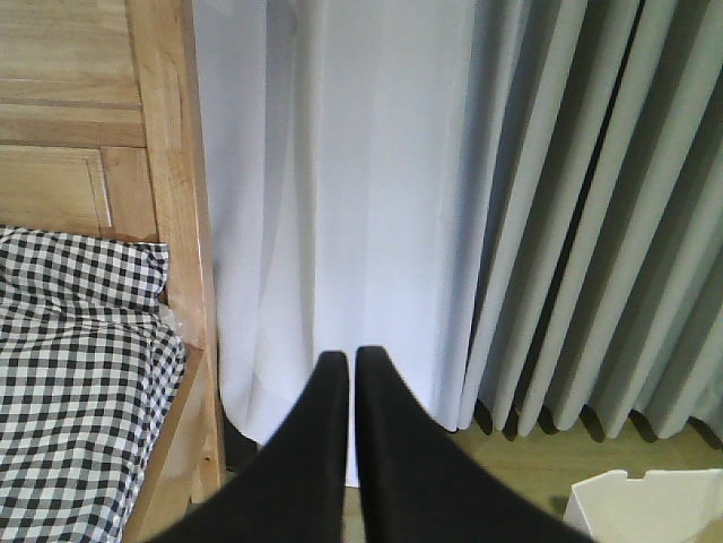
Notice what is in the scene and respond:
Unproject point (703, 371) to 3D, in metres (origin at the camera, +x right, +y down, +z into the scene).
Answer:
(0.768, 0.265, 1.229)

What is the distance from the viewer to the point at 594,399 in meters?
1.35

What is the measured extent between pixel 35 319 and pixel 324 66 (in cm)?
51.1

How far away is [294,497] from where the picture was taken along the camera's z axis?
0.07 metres

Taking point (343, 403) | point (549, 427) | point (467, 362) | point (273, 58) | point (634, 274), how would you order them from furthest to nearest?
1. point (549, 427)
2. point (467, 362)
3. point (634, 274)
4. point (273, 58)
5. point (343, 403)

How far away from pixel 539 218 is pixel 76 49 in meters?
0.83

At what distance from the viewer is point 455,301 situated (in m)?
1.11

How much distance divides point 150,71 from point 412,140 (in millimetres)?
390

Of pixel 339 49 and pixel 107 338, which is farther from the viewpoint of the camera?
pixel 339 49

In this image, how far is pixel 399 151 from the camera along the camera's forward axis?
0.88m

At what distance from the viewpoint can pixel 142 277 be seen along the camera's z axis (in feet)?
2.71

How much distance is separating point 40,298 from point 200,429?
33.8 cm

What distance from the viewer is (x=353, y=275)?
3.117 ft

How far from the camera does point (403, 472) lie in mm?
73

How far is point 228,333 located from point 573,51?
0.74m

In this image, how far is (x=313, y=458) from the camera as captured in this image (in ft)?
0.25

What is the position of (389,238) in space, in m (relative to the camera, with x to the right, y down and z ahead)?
(0.067, -0.019, 0.939)

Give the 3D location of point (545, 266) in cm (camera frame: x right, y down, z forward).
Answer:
(37.9, 3.3, 109.1)

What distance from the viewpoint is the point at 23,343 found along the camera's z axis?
68.7 cm

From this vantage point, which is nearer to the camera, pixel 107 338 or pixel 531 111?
pixel 107 338

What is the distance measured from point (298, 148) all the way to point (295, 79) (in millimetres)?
102

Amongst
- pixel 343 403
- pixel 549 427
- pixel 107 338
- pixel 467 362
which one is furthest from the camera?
pixel 549 427

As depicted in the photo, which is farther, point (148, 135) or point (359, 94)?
point (359, 94)
